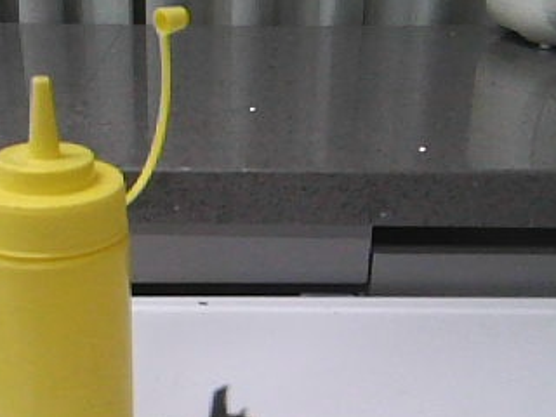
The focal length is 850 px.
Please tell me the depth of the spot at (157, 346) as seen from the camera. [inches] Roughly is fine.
21 inches.
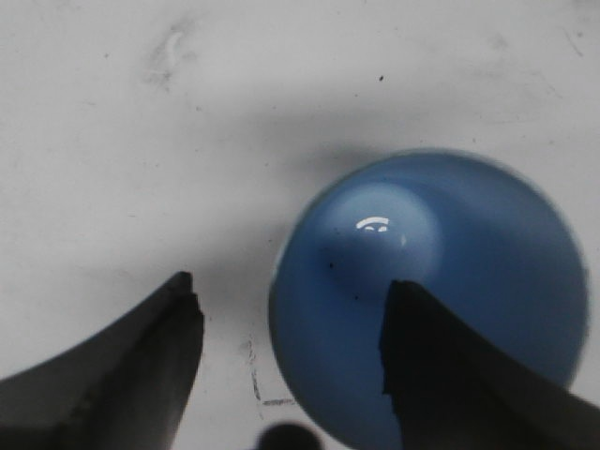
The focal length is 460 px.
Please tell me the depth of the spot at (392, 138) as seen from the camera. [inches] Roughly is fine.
7 inches.
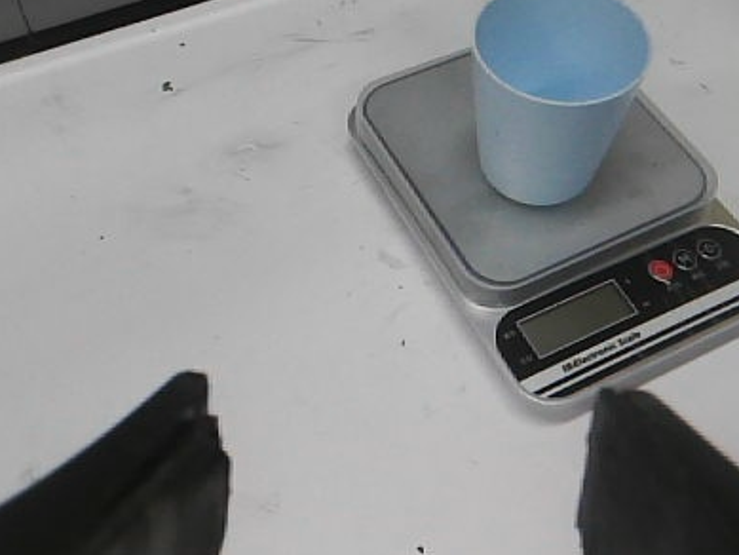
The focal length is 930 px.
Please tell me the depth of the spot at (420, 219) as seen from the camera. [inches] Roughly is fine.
18 inches.
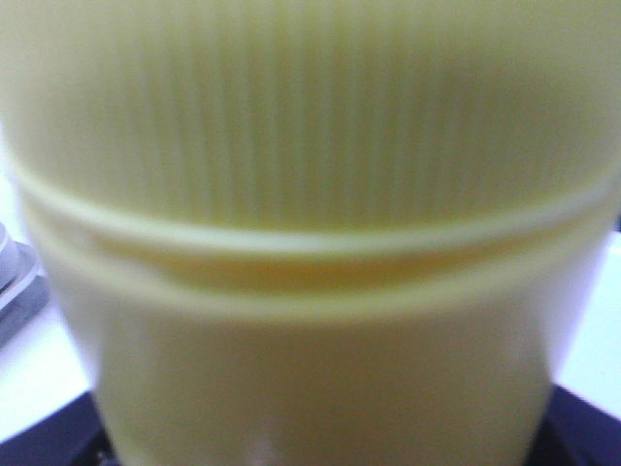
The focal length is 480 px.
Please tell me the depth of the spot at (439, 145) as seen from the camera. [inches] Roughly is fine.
9 inches.
